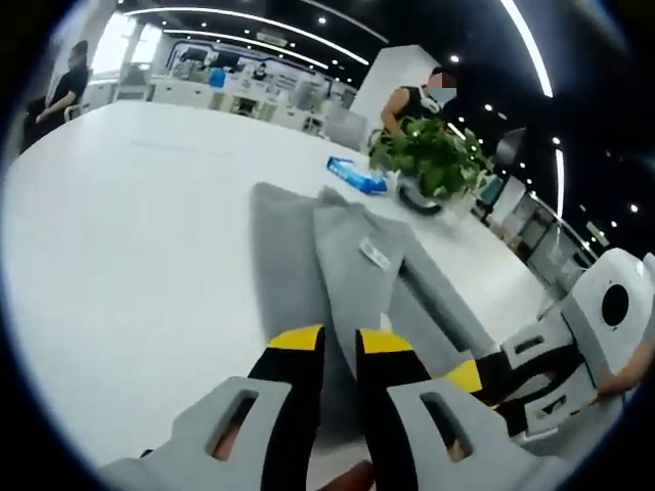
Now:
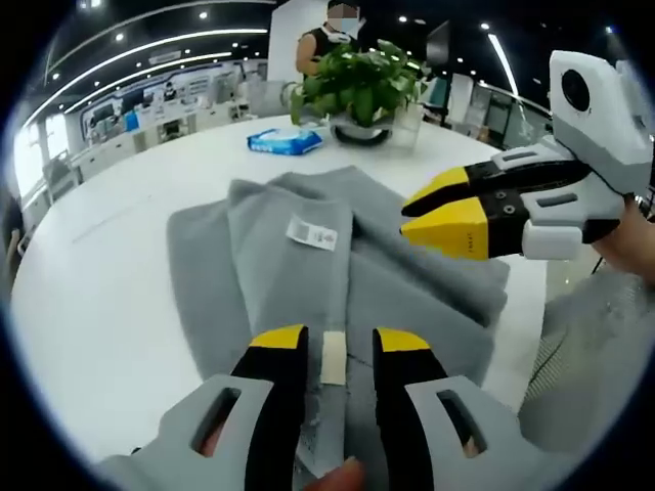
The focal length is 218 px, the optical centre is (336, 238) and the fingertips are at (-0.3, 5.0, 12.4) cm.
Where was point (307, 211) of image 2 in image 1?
[374, 238]
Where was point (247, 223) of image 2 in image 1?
[330, 224]
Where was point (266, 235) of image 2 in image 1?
[345, 240]
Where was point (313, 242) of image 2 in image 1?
[375, 260]
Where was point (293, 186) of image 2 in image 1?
[364, 216]
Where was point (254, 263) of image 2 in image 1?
[334, 254]
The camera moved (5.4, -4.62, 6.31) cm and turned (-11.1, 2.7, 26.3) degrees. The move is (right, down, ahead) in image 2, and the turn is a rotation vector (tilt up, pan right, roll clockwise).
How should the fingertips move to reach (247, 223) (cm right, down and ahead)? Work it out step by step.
Match in image 1: (330, 224)
Lens distortion: too large to triangulate
Estimated depth ≈ 21.2 cm
Right of the camera ≈ -9.3 cm
Down from the camera ≈ -1.5 cm
From the fingertips = (right, down, depth) - fingertips = (-9.3, -1.5, 21.2) - (-0.3, 5.0, 12.4) = (-9.0, -6.5, 8.8) cm
Between the fingers? no
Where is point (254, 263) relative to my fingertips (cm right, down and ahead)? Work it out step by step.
Match in image 1: (334, 254)
Lens distortion: small
Without the rotation = (334, 254) rotated by (11.1, -2.7, -26.3) degrees = (322, 215)
Disparity in x = 322 - 254 = 68 px
Pixels from centre = 322 - 336 = -14 px
Depth = (focal length * move right - pixels from centre * move ahead) / disparity = (218 * 5.4 - (-14) * 6.31) / 68 = (1177.2 - (-88.34)) / 68 = 1265.54 / 68 = 18.6 cm
Right of the camera ≈ -7.5 cm
Down from the camera ≈ 2.3 cm
From the fingertips = (right, down, depth) - fingertips = (-7.5, 2.3, 18.6) - (-0.3, 5.0, 12.4) = (-7.2, -2.7, 6.2) cm
Between the fingers? no
